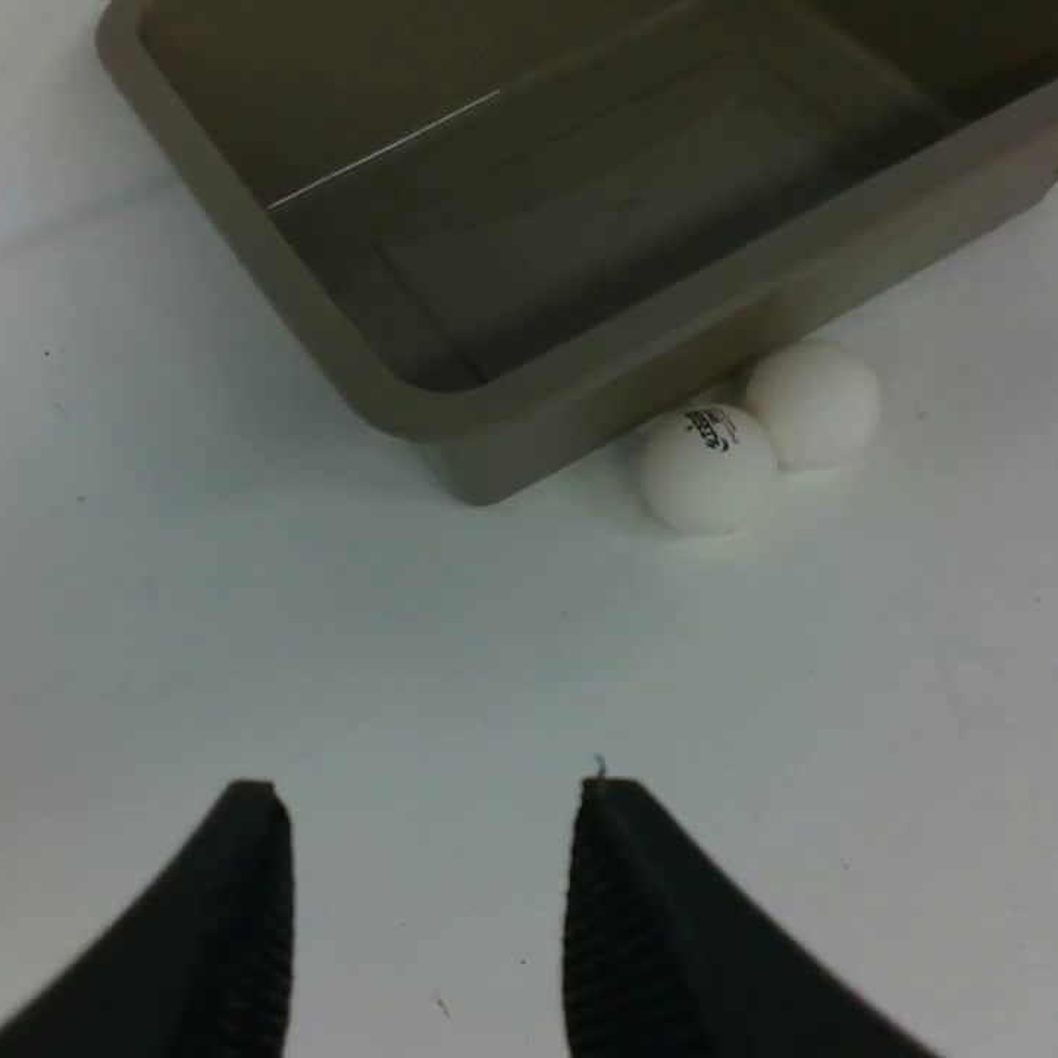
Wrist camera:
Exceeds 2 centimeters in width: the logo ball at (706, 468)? Yes.
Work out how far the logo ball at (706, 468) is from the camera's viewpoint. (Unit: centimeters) It's about 38.5 centimeters away.
